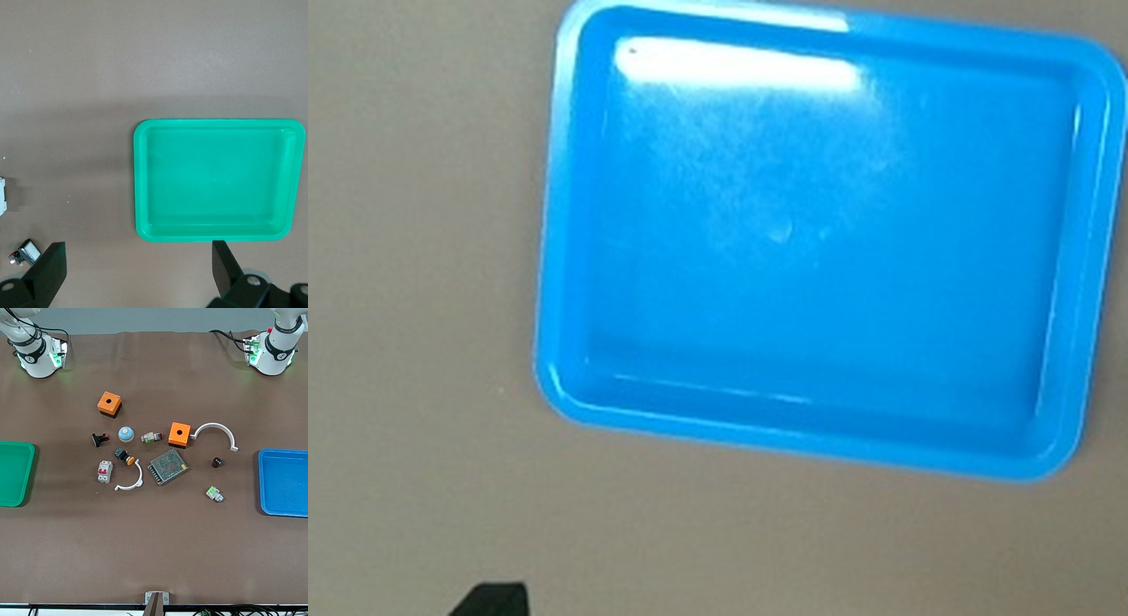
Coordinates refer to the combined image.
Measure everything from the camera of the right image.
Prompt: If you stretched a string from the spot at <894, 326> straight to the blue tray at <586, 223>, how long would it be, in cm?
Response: roughly 19.8 cm

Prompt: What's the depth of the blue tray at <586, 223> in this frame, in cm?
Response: roughly 64.8 cm

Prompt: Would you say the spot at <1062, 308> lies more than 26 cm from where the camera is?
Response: yes

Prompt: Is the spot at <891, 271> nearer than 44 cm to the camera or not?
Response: no

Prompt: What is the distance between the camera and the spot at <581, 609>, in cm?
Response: roughly 70.8 cm

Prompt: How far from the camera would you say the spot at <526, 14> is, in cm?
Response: roughly 64.2 cm

